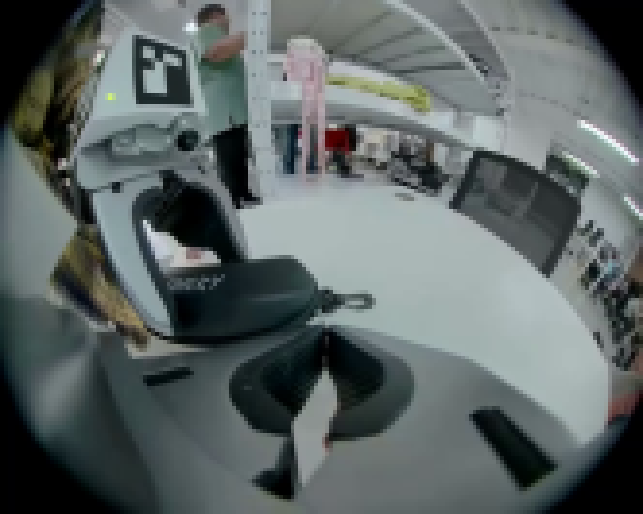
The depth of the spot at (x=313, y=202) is 34.2 cm.
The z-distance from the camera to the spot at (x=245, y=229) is 26.0 cm.
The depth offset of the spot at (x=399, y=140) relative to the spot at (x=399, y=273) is 293.9 cm.
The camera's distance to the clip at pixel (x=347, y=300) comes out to 15.4 cm.
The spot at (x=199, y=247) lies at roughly 13.0 cm from the camera.
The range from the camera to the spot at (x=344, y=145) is 297.9 cm.
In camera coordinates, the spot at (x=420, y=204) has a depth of 34.8 cm.
